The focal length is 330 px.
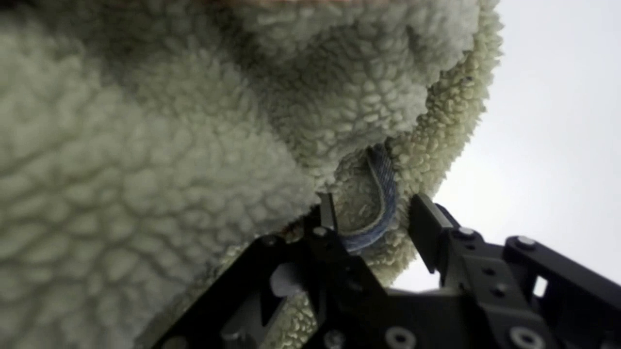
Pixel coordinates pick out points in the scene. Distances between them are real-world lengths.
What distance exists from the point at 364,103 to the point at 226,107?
0.148ft

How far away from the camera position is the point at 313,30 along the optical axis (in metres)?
0.09

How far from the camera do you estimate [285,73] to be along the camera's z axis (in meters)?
0.11

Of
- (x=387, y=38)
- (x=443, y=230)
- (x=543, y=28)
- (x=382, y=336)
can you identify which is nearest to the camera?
(x=382, y=336)

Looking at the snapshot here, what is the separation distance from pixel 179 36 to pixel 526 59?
0.33m

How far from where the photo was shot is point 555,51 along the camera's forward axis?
296 mm

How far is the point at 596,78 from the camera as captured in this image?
0.30m

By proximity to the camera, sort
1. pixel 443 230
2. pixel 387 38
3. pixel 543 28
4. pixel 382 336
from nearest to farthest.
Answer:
1. pixel 382 336
2. pixel 387 38
3. pixel 443 230
4. pixel 543 28

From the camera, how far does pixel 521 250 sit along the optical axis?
11.4cm

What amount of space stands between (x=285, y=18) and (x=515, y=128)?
31.7cm

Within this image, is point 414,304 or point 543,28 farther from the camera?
point 543,28

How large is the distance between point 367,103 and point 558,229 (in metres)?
0.36

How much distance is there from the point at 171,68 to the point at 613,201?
0.44 m

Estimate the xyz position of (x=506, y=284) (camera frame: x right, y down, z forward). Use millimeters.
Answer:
(54, 30, 89)

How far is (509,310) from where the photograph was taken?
7.9 centimetres

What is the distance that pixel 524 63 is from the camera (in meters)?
0.30

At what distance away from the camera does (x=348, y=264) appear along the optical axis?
9.9 cm

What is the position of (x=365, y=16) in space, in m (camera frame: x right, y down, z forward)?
(0.016, -0.043, 0.090)

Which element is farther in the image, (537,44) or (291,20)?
(537,44)

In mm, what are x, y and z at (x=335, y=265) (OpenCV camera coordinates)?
(9, 27, 98)

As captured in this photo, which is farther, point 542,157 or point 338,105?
point 542,157

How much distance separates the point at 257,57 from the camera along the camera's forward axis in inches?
4.09

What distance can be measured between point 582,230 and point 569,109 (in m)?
0.13
